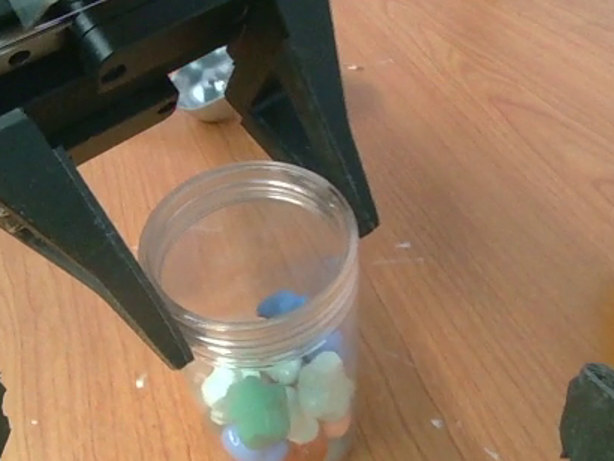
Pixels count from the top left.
<question>how far apart pixel (x=592, y=171) and pixel (x=193, y=246)
(A) 14.2 centimetres (B) 6.9 centimetres (C) 29.2 centimetres (D) 60.1 centimetres</question>
<answer>C</answer>
<question>In three-dimensional space, how far apart are pixel (x=125, y=132) and pixel (x=324, y=192)?
(A) 4.8 centimetres (B) 7.0 centimetres (C) 10.3 centimetres (D) 3.3 centimetres</question>
<answer>B</answer>
<question>Calculate the distance from pixel (x=461, y=228) to pixel (x=105, y=6).
(A) 25.7 centimetres (B) 5.4 centimetres (C) 9.1 centimetres (D) 15.3 centimetres</question>
<answer>A</answer>
<question>From this vantage point, how far off is pixel (x=105, y=6)?
(A) 6.8 centimetres (B) 29.2 centimetres (C) 60.4 centimetres (D) 14.1 centimetres</question>
<answer>D</answer>
<question>Estimate the camera's range to pixel (x=461, y=228).
(A) 105.5 centimetres (B) 34.8 centimetres (C) 72.9 centimetres (D) 50.4 centimetres</question>
<answer>B</answer>
